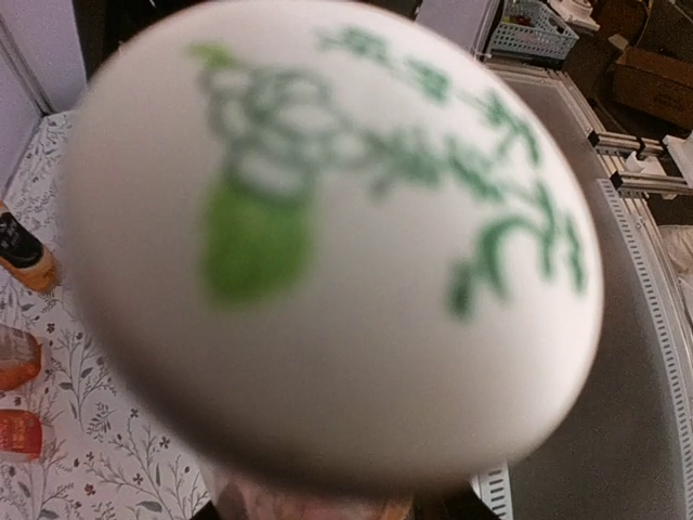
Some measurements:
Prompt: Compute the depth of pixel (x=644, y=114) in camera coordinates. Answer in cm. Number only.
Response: 122.9

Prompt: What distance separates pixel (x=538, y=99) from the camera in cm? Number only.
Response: 68.7

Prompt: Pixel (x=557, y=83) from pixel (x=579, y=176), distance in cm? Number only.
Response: 31.2

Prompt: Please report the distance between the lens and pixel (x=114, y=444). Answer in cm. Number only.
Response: 35.6

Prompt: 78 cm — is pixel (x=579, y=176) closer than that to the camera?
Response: yes

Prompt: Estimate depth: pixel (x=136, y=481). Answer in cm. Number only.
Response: 33.9

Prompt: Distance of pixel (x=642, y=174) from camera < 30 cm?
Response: no

